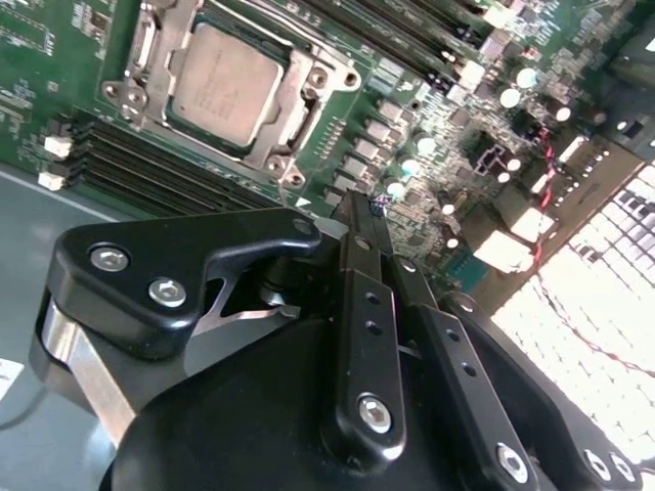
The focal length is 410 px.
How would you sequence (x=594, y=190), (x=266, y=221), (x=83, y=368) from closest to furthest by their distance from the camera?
(x=83, y=368) → (x=266, y=221) → (x=594, y=190)

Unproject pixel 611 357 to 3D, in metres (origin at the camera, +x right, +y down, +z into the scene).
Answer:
(0.103, 0.041, 0.144)

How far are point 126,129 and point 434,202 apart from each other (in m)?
0.158

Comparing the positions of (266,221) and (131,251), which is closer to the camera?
(131,251)

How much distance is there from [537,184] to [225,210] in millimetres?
156

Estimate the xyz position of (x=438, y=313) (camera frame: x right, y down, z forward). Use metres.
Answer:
(0.028, 0.017, 0.099)

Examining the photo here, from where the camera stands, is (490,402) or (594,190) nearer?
(490,402)

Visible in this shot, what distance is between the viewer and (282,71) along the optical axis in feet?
0.563

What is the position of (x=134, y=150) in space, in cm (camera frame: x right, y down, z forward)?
(-9.5, -4.6, 19.9)

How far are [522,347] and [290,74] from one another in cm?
15.8

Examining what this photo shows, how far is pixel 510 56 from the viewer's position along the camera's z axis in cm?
17.3

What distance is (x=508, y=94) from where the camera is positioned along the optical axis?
0.574 feet

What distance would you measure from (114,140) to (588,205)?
0.223m

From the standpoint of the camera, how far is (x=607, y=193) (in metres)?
0.172

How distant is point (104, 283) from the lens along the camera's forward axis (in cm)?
6.8

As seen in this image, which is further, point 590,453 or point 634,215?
point 634,215

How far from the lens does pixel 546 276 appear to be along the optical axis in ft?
0.612

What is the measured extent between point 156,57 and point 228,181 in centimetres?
6.4

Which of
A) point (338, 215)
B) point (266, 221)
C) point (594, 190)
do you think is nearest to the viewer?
point (266, 221)

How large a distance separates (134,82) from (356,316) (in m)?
0.156

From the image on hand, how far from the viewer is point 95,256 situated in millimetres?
71

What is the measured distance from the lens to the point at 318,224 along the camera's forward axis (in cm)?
13.1

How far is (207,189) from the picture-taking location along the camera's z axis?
210 millimetres
